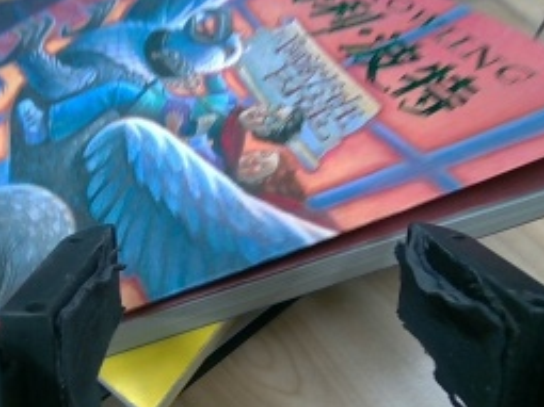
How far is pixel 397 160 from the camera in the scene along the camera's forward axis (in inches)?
5.15

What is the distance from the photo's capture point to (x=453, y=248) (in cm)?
8.8

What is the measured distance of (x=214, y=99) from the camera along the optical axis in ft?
0.53

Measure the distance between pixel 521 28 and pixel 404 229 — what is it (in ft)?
0.84

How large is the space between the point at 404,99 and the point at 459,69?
0.02 meters

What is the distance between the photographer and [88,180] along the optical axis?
0.456 ft

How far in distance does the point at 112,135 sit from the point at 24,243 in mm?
48

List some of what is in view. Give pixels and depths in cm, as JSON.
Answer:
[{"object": "yellow book", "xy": [158, 373], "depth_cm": 12.2}]

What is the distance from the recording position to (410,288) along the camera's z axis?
3.61 inches

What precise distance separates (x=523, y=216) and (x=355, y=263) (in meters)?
0.06

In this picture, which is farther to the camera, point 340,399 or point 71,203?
point 340,399

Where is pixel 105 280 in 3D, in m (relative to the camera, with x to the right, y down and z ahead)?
(-0.029, 0.013, 0.078)

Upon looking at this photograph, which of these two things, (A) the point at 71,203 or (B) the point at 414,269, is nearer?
(B) the point at 414,269

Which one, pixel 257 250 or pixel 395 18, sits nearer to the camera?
pixel 257 250

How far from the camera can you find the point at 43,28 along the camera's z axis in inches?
7.33

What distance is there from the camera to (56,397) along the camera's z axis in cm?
6.2

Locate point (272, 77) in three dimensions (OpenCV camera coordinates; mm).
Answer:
(-1, -44, 166)

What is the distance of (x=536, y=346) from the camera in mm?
70
